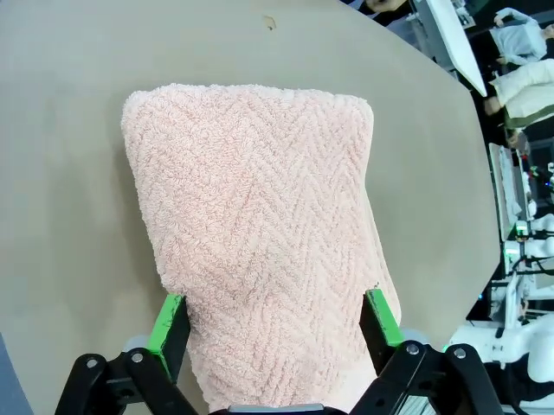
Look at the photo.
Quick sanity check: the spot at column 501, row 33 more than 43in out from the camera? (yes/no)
Yes
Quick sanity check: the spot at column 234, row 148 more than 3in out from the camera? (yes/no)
Yes
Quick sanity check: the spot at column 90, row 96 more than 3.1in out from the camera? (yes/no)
Yes
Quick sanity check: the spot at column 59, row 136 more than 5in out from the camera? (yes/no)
Yes
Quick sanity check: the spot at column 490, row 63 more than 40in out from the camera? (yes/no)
Yes
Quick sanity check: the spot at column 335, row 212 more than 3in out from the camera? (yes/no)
Yes
